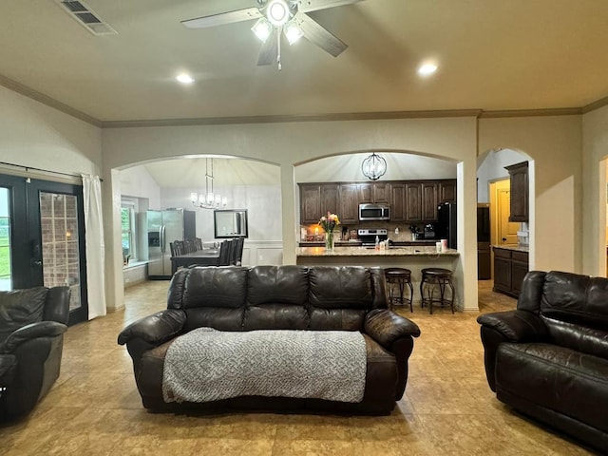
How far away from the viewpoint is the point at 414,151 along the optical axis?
479 centimetres

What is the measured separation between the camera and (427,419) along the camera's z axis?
7.49 ft

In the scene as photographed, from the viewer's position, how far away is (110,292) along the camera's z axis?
5137 millimetres

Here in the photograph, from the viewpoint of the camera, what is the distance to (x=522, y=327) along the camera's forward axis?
2.41 meters

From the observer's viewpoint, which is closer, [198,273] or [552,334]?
[552,334]

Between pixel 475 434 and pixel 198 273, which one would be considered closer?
pixel 475 434

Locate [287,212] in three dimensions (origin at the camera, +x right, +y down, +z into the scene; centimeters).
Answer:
(-25, -24, 493)

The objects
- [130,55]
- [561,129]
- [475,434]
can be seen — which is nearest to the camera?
[475,434]

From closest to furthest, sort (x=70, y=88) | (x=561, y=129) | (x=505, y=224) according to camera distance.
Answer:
(x=70, y=88) → (x=561, y=129) → (x=505, y=224)

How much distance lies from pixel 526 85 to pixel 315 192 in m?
4.95

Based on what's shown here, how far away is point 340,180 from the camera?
809 cm

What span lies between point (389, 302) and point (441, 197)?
3.87 meters

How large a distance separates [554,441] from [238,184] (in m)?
7.80

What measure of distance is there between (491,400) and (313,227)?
6.14 meters

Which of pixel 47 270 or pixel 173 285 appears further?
pixel 47 270

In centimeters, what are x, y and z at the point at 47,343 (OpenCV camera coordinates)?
(-188, 84, 237)

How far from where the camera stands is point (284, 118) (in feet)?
15.8

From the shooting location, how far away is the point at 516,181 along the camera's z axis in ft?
19.0

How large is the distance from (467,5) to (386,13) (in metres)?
0.59

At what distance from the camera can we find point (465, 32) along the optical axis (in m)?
2.74

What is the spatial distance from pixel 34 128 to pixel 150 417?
367cm

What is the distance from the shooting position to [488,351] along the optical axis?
248cm

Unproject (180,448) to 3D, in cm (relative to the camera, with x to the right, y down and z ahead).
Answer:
(-77, 137, 202)
